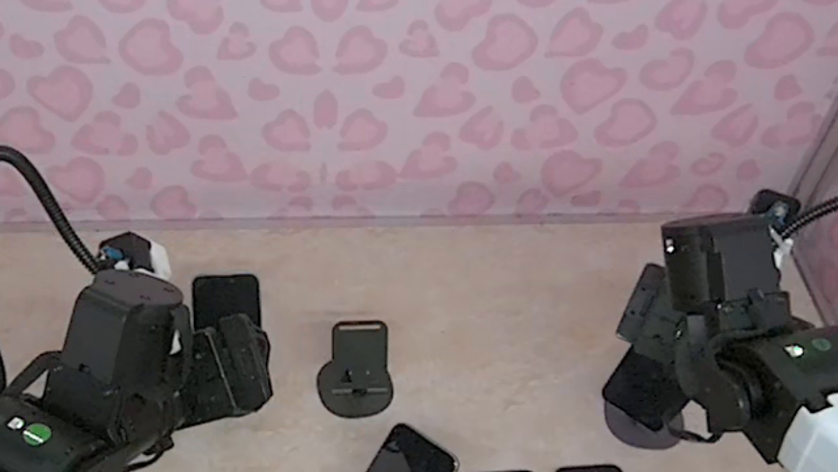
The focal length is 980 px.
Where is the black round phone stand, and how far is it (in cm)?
(354, 386), 102.3 cm
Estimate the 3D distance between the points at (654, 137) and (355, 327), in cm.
46.9
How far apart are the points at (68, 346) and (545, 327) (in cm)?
69.9
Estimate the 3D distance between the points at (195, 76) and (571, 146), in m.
0.460
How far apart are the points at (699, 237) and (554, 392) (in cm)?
47.0
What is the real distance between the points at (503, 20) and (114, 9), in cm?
41.6
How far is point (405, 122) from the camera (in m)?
1.150
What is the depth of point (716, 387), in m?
0.599
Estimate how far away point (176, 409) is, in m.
0.668
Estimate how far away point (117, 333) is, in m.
0.569
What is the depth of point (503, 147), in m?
1.184
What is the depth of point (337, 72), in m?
1.099
